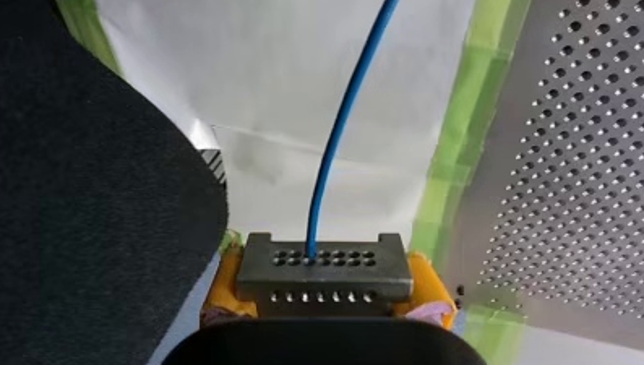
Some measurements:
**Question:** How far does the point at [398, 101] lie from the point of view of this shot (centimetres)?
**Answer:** 48.2

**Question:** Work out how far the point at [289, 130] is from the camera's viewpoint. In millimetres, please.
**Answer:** 558

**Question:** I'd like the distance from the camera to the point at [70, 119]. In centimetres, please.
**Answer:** 50.2

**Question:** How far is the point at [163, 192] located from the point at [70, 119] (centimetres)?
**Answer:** 12.7

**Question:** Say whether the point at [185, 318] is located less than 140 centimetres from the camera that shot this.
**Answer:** yep

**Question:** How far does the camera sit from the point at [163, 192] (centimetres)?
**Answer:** 57.6

